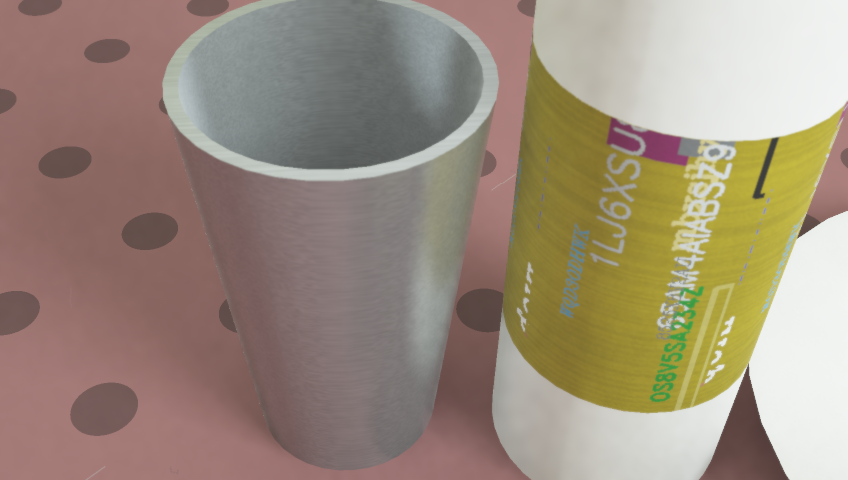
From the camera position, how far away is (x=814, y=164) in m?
0.179

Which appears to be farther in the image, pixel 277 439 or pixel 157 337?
pixel 157 337

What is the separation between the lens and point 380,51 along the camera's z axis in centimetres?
22.5

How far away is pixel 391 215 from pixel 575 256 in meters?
0.038

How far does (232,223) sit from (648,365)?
0.295 feet

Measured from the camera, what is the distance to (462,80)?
21.2 cm

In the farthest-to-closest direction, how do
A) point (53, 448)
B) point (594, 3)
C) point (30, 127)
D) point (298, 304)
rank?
point (30, 127) > point (53, 448) > point (298, 304) > point (594, 3)

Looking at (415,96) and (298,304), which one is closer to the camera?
(298,304)

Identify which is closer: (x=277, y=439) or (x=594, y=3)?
(x=594, y=3)

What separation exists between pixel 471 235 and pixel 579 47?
15.2 cm

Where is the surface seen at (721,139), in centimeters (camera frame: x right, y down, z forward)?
(5.0, -1.7, 16.5)

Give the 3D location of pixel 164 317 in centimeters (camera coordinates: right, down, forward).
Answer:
(-7.6, 2.3, 28.7)

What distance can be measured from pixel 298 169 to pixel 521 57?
9.19 inches

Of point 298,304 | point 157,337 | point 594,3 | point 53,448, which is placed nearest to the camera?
point 594,3

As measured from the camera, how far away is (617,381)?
211 millimetres

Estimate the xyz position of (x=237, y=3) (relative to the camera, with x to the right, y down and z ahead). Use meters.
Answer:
(-0.079, -0.100, 0.417)

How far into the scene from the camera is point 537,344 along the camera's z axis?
219mm

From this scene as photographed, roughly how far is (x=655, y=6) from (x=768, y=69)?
0.021 m

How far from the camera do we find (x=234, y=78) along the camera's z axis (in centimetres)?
21.7

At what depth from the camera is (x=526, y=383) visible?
0.231 metres

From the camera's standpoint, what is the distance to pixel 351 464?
0.249 m

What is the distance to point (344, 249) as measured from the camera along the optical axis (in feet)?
0.611

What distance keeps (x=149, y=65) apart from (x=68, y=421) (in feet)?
0.552
